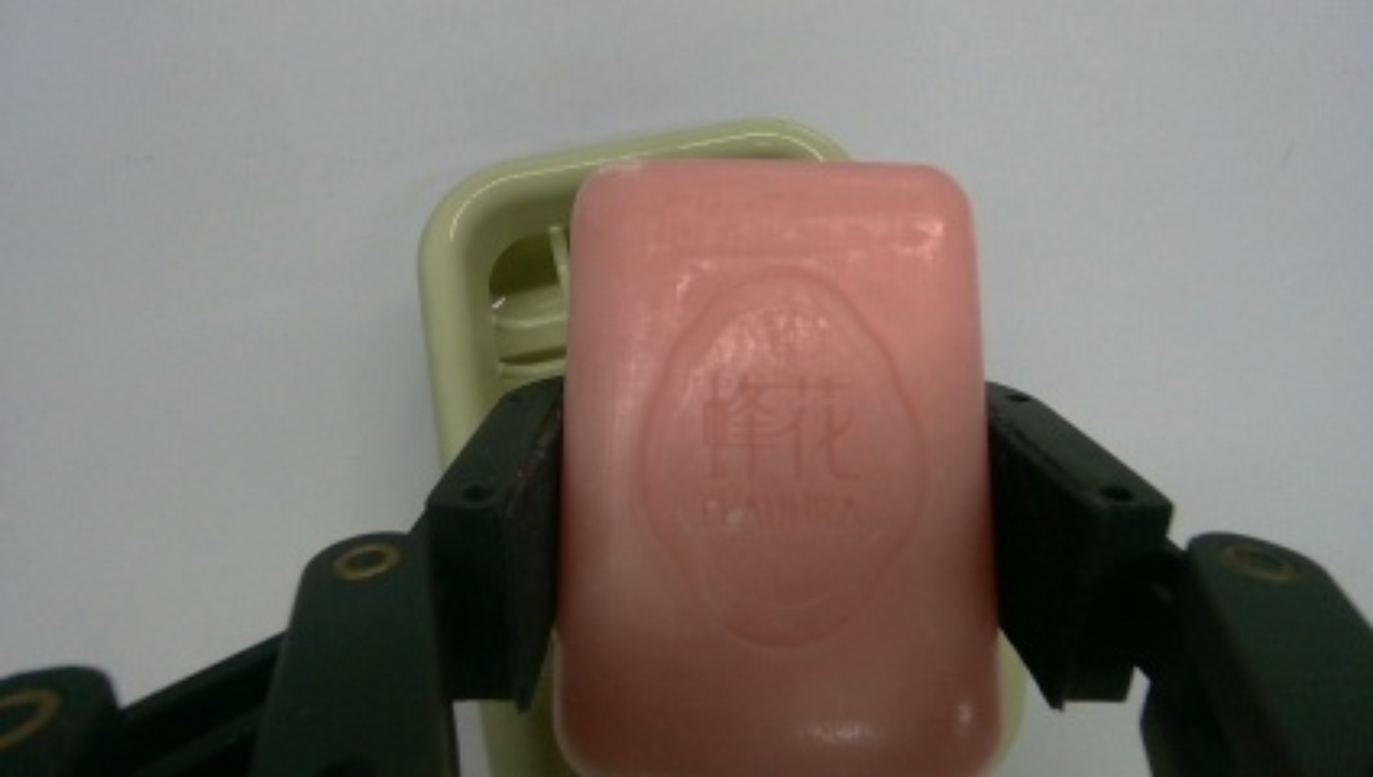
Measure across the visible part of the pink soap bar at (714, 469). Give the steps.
Real size: about 4.9 cm
Endpoints: (565, 469), (986, 469)
Size in pixels = 986 - 565 = 421 px
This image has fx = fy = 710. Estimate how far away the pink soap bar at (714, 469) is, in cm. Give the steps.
Depth = focal length * real size / size in pixels = 710 * 4.9 / 421 = 8.3 cm
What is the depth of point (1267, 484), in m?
0.153
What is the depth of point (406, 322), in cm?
15.4
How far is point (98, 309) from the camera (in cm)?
15.2
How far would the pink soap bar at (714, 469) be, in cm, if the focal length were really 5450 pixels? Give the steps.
Depth = focal length * real size / size in pixels = 5450 * 4.9 / 421 = 63.4 cm
